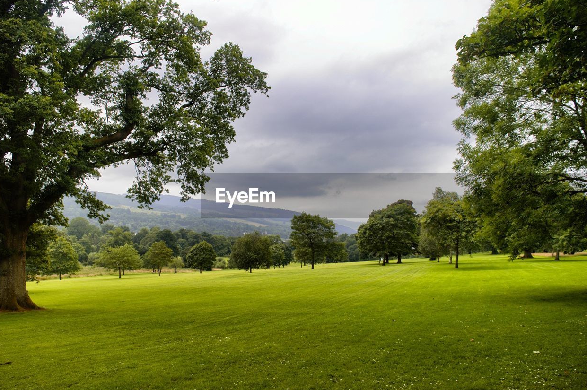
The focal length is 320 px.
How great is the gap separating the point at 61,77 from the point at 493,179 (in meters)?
21.8

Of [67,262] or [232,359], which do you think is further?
[67,262]

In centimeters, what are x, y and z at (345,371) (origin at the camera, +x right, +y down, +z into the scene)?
(116, 394, 712)

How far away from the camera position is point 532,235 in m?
17.9

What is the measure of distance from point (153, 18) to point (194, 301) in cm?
1740

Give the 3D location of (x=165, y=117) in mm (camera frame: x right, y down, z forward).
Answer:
(-8073, -4906, 20040)

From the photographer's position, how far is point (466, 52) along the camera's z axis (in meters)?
8.11

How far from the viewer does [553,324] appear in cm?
1108

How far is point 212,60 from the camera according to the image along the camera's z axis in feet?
70.5

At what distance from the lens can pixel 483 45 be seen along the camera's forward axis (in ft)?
25.5

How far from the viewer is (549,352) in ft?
26.5

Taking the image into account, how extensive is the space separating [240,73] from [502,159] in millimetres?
16203

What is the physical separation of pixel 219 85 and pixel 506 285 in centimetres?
2489

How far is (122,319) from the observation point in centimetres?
1456

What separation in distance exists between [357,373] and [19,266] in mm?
19989

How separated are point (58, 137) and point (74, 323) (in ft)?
27.4

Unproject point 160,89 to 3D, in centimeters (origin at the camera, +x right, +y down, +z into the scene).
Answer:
(-879, -697, 2096)

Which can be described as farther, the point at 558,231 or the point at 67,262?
the point at 67,262

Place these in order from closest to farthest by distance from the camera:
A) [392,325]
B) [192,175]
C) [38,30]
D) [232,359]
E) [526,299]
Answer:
[232,359]
[392,325]
[38,30]
[526,299]
[192,175]

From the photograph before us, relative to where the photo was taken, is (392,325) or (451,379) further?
(392,325)

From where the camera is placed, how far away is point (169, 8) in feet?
62.2

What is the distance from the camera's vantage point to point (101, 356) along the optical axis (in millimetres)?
8705

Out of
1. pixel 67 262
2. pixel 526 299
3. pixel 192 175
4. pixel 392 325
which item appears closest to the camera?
pixel 392 325
